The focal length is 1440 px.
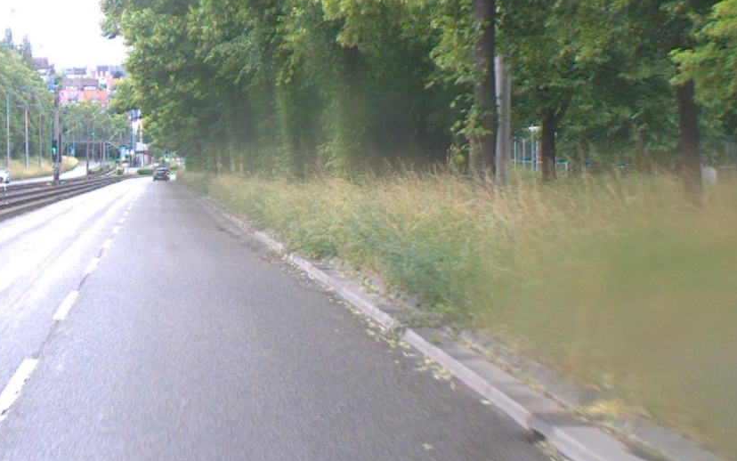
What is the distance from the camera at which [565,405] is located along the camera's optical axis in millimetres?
8952

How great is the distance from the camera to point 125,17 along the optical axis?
46.3 metres

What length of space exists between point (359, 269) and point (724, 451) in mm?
11630

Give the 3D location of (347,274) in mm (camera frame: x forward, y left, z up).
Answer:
(18668, 277, -536)

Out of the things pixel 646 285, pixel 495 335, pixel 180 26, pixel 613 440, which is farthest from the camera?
pixel 180 26

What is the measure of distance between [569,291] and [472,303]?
2.02 m

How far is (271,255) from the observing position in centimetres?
2444

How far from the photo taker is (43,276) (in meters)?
18.7

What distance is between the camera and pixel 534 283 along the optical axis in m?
11.5

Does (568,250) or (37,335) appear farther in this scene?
(37,335)

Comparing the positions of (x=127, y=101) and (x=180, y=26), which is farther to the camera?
(x=127, y=101)

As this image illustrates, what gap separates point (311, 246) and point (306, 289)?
4.48m

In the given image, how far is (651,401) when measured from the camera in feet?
25.9

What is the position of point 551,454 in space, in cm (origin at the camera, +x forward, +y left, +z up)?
(787, -96, -113)

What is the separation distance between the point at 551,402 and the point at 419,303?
4294 mm

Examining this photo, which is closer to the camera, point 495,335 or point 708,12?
point 495,335

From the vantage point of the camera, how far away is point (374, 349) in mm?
12051

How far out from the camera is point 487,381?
9944 mm

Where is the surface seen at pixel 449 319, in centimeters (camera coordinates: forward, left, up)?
(1277, -69, -74)

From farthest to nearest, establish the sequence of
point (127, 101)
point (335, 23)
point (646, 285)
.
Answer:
point (127, 101), point (335, 23), point (646, 285)

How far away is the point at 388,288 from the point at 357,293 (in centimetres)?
49

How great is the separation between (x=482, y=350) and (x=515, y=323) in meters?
0.37

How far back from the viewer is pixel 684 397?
7661 millimetres
